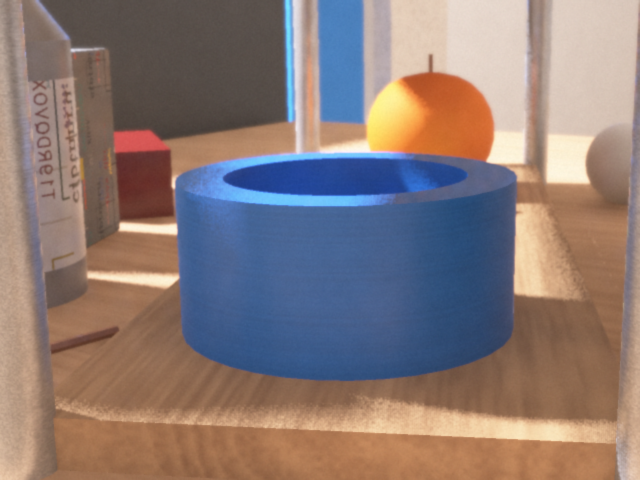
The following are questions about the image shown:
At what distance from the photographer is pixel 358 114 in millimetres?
2115

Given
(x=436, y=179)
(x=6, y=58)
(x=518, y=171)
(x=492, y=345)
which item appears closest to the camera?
(x=6, y=58)

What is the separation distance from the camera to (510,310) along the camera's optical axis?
0.29 metres

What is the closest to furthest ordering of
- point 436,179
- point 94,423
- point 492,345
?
point 94,423, point 492,345, point 436,179

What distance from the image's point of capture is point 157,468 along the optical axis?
242 mm

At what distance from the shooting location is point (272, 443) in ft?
0.77

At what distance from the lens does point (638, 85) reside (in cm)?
20.2

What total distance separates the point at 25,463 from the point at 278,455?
0.06 m

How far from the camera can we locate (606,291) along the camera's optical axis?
1.294 feet

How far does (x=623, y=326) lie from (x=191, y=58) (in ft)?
2.64

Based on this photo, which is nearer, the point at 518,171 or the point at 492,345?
the point at 492,345

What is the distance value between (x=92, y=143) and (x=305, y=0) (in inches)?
8.25

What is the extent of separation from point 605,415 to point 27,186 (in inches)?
5.85

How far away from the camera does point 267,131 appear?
38.71 inches

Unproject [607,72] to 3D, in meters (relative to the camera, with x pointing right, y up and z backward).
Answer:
(1.334, 0.777, -4.537)

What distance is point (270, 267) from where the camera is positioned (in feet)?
0.86

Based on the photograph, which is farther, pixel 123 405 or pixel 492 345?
pixel 492 345

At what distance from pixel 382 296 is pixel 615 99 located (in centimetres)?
458.3

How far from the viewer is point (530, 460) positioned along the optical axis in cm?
22.6

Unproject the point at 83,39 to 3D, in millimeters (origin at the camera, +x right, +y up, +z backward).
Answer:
(-208, 176, -860)

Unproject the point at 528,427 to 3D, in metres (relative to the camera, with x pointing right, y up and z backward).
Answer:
(0.049, -0.044, -0.232)

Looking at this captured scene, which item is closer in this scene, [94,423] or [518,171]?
[94,423]

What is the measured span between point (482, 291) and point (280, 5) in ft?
2.78
